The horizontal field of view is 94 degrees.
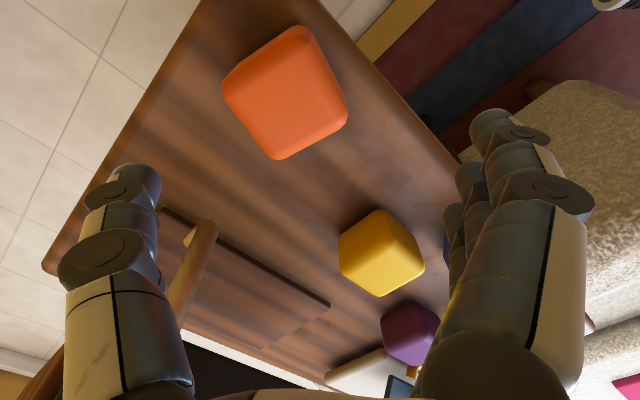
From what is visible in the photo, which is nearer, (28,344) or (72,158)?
(72,158)

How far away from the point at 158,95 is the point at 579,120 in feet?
2.683

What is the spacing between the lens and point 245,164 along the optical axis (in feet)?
0.813

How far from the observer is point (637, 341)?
34.93 inches

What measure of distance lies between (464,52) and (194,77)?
913 millimetres

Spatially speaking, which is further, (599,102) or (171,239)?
(599,102)

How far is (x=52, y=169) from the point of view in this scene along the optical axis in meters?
1.154

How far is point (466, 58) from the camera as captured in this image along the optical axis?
0.886 meters

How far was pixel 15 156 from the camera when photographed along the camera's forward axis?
1.120m

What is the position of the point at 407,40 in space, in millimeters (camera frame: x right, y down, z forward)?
(256, -466, 869)

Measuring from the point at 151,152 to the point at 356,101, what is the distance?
0.552 feet

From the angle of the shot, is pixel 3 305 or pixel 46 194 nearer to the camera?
pixel 46 194

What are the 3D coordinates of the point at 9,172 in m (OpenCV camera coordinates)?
(-1.214, -0.107, 1.162)

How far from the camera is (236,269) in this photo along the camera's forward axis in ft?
1.026

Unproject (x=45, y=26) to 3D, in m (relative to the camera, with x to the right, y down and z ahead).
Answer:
(-0.798, -0.504, 0.864)

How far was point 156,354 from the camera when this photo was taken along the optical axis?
0.063m

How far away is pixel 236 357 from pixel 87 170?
1.557m

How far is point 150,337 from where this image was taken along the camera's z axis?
0.066 m

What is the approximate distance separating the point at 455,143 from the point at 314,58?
102.0 centimetres

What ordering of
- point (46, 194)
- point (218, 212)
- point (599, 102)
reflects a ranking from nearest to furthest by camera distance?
point (218, 212) < point (599, 102) < point (46, 194)

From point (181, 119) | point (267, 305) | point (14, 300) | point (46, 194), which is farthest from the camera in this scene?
point (14, 300)

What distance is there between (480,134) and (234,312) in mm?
339

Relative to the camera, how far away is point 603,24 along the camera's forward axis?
83.1 centimetres
